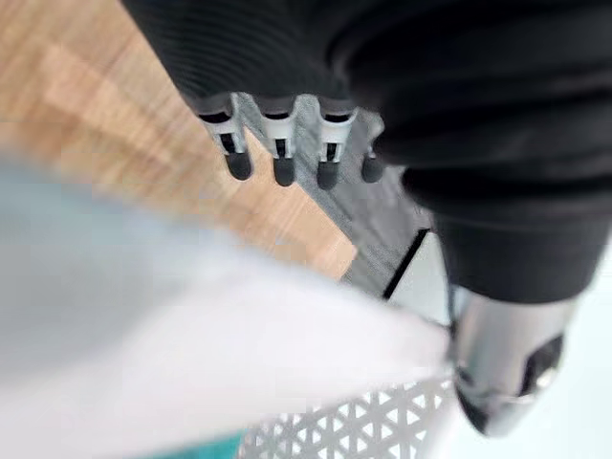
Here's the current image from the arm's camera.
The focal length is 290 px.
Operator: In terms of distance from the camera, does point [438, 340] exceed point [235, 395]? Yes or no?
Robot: yes
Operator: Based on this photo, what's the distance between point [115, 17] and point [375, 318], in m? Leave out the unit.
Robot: 0.188
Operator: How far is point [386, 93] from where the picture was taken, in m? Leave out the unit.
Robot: 0.053
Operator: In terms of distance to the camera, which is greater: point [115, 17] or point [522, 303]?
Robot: point [115, 17]
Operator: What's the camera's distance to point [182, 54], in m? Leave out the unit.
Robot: 0.072
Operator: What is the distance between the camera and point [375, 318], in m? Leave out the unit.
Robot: 0.079
